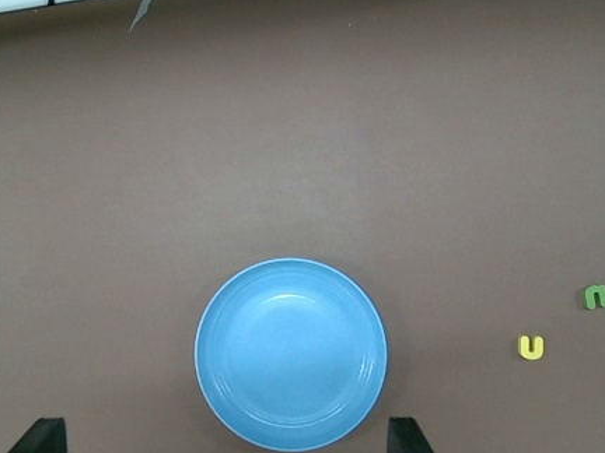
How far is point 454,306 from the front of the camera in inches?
23.22

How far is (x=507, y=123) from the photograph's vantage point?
1.981 feet

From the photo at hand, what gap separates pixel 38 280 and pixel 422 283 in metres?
0.42

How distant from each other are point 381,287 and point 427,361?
0.09 m

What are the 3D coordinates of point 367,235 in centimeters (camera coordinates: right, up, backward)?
(6.9, -1.0, -59.3)

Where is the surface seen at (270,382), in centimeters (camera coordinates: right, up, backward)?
(-3.4, -16.5, -57.4)

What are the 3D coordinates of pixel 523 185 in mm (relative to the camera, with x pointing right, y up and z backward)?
(236, 44, -599)

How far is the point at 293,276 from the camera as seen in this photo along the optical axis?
0.58m

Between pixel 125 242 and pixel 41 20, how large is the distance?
0.915 feet

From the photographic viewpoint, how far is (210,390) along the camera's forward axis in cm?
56.3

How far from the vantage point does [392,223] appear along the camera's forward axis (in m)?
0.59

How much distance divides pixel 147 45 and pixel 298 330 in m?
0.36

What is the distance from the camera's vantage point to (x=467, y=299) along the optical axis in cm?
59.0

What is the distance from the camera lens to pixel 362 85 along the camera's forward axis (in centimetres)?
60.4

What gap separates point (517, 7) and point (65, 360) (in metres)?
0.63

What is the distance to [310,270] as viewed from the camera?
574 mm

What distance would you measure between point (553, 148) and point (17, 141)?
59.4 cm

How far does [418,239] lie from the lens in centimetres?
59.4
